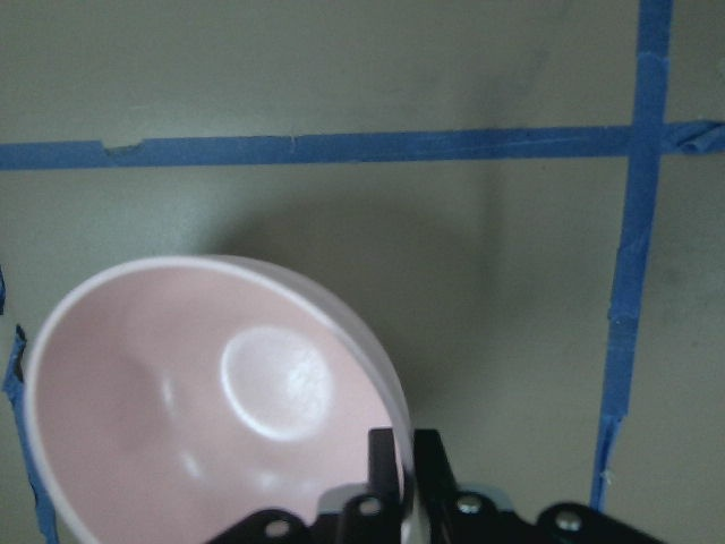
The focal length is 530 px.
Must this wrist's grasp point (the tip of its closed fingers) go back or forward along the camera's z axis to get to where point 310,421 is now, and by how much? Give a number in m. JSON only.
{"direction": "forward", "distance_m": 0.039}

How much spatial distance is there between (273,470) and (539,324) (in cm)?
11.3

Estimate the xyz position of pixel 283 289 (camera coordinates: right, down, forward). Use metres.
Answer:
(-0.025, 0.005, 0.161)

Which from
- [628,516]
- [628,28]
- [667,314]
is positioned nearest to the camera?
[628,28]

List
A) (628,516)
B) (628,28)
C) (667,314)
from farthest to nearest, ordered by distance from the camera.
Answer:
(628,516) > (667,314) > (628,28)

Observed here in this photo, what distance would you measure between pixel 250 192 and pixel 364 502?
118 millimetres

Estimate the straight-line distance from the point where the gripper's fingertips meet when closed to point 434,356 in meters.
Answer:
0.049

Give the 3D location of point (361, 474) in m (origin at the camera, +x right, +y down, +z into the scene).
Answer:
(-0.001, 0.072, 0.188)

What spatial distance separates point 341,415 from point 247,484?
0.044 meters

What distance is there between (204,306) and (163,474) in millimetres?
63

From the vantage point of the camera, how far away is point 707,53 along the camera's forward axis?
6.45 inches

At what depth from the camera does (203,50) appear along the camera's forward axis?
180 millimetres

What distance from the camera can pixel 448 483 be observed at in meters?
0.126

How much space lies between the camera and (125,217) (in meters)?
0.199

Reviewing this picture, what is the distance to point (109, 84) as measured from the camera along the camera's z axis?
0.612ft

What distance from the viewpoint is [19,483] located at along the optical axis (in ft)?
0.775

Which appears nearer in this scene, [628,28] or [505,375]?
[628,28]

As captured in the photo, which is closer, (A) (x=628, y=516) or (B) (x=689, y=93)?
(B) (x=689, y=93)

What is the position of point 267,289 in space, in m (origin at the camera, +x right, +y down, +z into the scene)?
(-0.031, 0.005, 0.170)

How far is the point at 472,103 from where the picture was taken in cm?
17.5

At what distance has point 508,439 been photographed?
0.205 m

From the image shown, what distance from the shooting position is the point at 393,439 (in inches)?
6.01

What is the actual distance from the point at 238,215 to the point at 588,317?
0.434ft

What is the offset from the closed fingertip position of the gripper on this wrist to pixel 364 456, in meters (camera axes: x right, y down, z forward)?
(-0.012, 0.007, 0.028)

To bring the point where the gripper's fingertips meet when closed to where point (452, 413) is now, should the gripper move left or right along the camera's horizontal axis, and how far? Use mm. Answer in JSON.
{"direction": "right", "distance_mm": 22}

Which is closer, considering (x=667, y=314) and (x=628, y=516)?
(x=667, y=314)

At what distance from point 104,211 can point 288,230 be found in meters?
0.071
